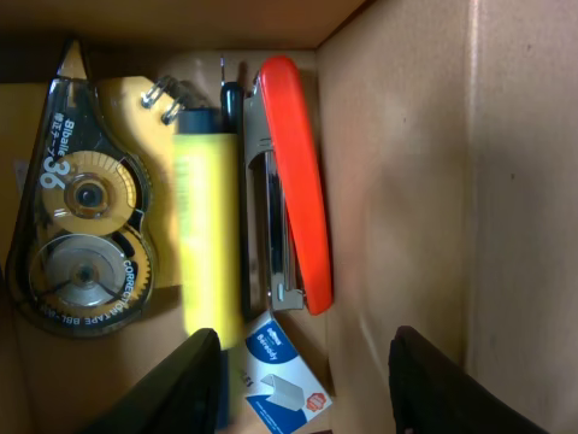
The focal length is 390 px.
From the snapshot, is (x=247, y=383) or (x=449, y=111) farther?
(x=247, y=383)

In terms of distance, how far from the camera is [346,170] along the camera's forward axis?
0.466ft

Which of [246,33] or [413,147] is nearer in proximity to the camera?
[413,147]

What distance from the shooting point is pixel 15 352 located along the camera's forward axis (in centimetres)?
15.7

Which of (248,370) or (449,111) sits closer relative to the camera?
(449,111)

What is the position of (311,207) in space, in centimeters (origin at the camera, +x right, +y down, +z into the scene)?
(0.9, -0.4, 15.4)

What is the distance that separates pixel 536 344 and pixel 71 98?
5.91 inches

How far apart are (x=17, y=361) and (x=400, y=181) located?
0.16m

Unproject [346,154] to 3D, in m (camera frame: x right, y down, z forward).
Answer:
(0.021, -0.022, 0.141)

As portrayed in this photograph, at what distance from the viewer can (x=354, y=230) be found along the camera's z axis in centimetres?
14.0

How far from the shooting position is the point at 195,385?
7.5 cm

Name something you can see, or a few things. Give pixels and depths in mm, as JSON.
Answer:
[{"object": "red stapler", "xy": [293, 181], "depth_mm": 151}, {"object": "correction-tape dispenser", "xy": [81, 229], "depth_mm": 132}, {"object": "yellow marker", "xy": [204, 229], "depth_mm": 142}, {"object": "box wall", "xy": [546, 217], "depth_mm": 88}]

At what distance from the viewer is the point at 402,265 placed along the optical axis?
0.11m

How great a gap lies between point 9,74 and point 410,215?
0.14 metres

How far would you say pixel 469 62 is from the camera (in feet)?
0.25

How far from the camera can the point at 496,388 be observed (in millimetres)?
93

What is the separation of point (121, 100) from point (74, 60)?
0.02 m

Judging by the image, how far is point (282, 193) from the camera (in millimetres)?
154
